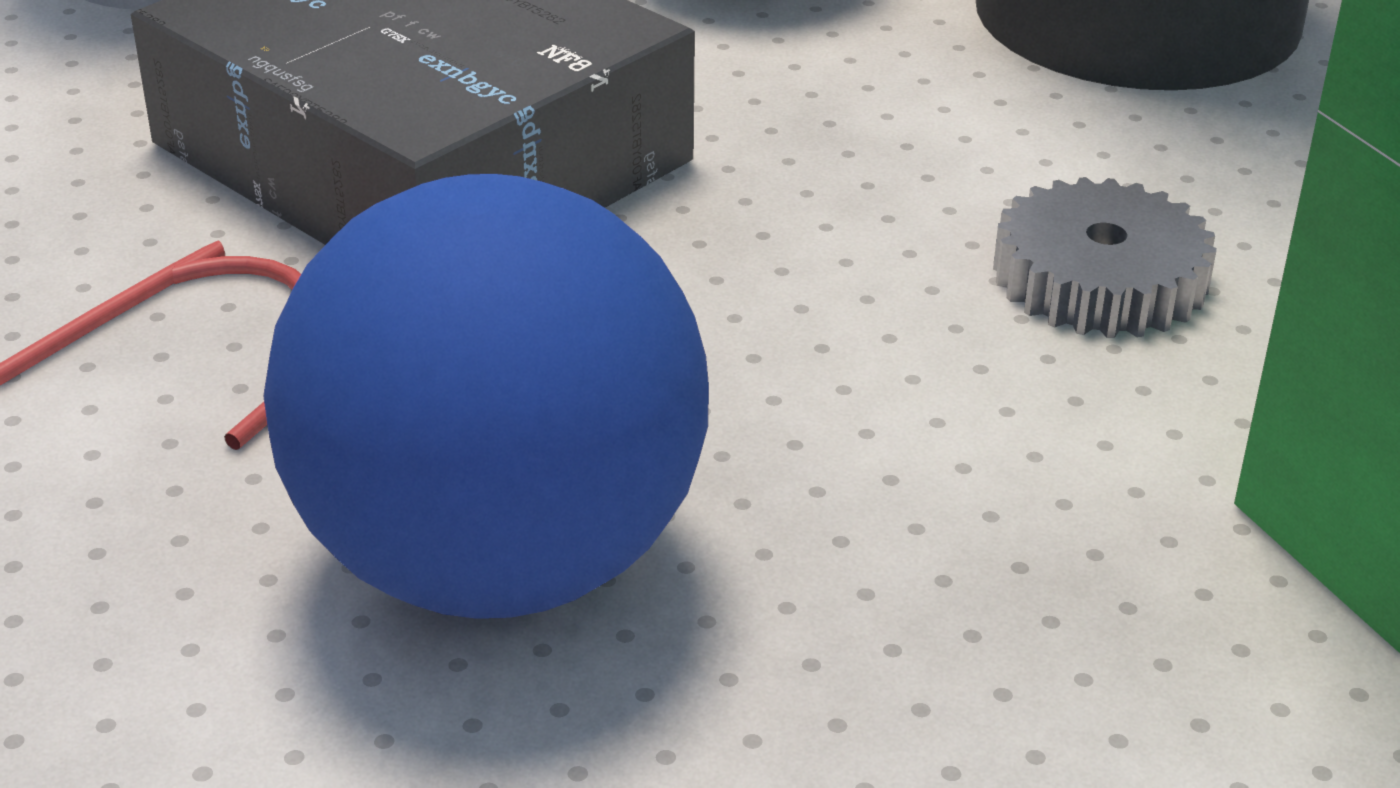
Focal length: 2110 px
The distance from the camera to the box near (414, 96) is 40 centimeters.
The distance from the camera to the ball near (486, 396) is 29 centimeters.
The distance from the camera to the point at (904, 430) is 37 centimeters.
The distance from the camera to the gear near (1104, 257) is 39 centimeters.
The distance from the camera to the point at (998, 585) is 34 centimeters.
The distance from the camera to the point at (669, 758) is 31 centimeters.
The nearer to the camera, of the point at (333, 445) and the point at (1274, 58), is the point at (333, 445).
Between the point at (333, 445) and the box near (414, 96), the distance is 12 centimeters.
